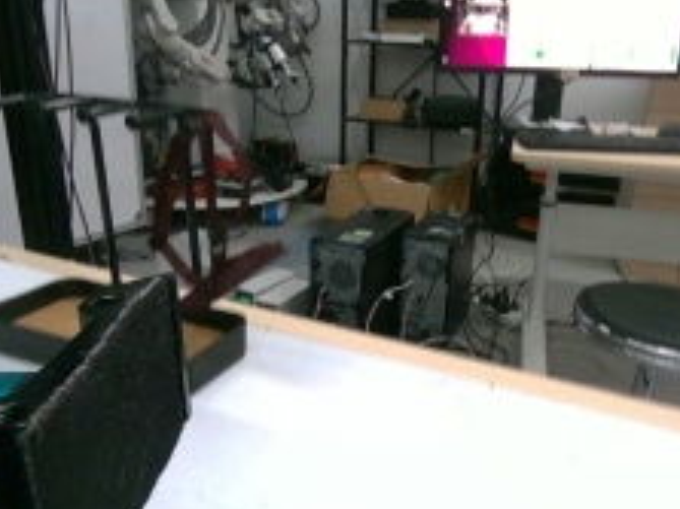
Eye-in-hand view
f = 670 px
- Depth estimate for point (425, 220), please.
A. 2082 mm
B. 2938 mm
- A. 2082 mm
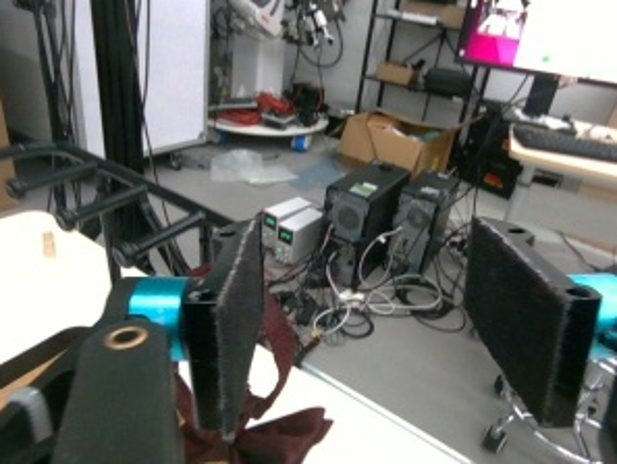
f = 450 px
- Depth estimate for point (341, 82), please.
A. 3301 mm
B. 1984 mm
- A. 3301 mm
